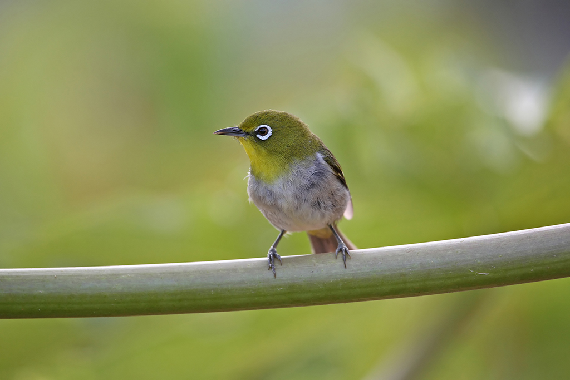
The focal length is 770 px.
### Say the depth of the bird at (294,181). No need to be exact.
29 centimetres

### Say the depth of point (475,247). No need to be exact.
21 centimetres

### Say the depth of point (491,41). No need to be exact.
37 centimetres

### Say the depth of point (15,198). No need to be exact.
30 centimetres

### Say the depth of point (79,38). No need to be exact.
34 centimetres

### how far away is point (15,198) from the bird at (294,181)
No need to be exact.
11 centimetres

